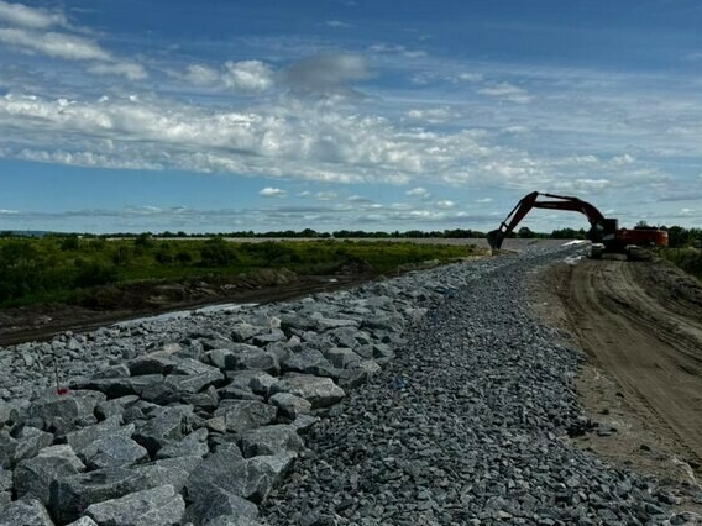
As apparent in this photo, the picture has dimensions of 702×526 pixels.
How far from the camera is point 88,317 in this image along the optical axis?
79.5 feet

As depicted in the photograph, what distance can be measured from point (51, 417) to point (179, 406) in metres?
1.38

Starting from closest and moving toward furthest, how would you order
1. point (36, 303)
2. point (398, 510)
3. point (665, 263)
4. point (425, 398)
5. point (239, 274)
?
point (398, 510), point (425, 398), point (36, 303), point (239, 274), point (665, 263)

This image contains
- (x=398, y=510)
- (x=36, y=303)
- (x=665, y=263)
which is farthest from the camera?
(x=665, y=263)

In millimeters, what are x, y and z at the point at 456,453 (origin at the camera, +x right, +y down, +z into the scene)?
(916, 1664, 7492)

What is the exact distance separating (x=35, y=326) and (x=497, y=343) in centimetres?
1376

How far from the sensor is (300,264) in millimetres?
47375

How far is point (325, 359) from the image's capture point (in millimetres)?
12247

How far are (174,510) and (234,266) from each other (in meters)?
37.6

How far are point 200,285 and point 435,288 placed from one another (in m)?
9.44

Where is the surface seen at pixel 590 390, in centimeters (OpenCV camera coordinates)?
(325, 174, 1177)

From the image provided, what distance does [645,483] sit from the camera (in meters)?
7.13

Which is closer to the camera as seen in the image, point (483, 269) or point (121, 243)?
point (483, 269)

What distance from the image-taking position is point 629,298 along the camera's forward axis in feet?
85.1

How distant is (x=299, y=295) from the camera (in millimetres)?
29449

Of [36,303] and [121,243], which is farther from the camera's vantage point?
[121,243]

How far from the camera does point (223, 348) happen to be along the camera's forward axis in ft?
42.3

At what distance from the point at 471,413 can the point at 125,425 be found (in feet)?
12.3

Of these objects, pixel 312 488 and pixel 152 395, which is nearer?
pixel 312 488

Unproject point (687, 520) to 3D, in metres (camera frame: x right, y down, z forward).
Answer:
(2.44, 1.87, 6.35)

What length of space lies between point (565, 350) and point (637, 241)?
3207cm

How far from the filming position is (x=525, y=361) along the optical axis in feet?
42.5

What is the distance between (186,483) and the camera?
7.09 metres
